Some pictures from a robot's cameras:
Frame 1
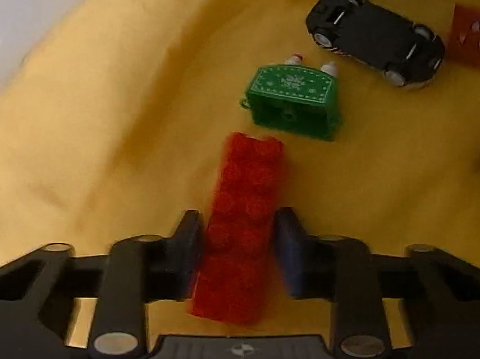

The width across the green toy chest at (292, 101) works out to 3.7 cm.
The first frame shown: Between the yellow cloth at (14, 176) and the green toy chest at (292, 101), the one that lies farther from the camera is the yellow cloth.
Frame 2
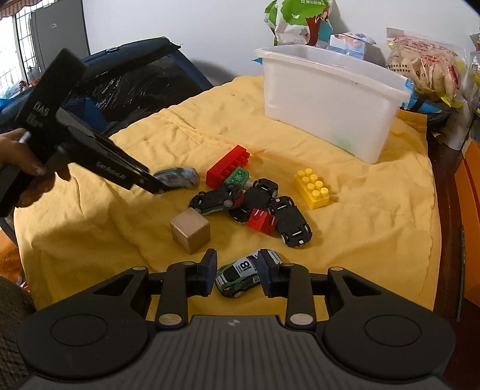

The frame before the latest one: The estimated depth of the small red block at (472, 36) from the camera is 14.9 cm.
